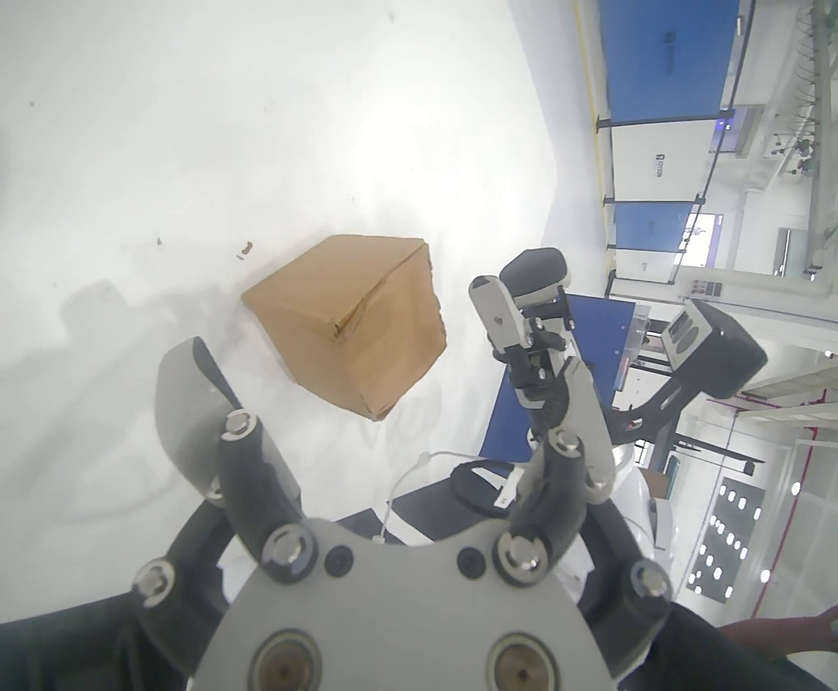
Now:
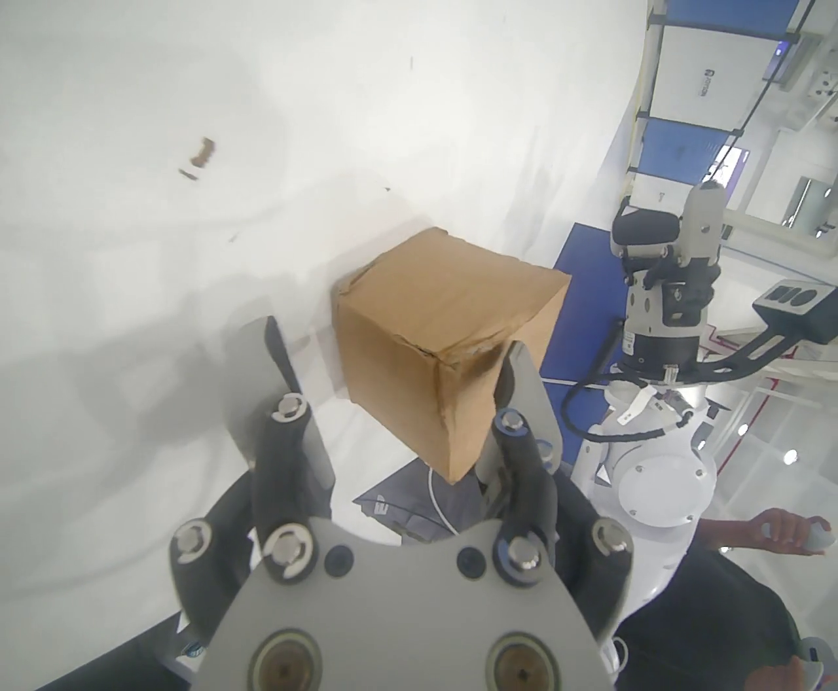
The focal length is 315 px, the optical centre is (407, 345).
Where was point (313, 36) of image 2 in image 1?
[298, 197]
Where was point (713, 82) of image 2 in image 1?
[666, 163]
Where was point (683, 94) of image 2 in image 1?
[642, 178]
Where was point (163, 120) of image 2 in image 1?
[231, 237]
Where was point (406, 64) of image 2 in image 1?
[350, 202]
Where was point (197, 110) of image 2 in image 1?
[245, 232]
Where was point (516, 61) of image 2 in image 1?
[428, 189]
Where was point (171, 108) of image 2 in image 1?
[235, 232]
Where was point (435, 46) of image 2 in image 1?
[366, 191]
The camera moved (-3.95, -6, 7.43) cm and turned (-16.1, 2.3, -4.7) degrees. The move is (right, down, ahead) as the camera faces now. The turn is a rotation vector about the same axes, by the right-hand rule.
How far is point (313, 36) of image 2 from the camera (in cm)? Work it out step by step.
In image 1: (298, 197)
Lens distortion: too large to triangulate
Estimated depth ≈ 8.7 cm
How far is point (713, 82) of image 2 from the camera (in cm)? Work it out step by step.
In image 1: (666, 163)
Lens distortion: too large to triangulate
Estimated depth ≈ 264.8 cm
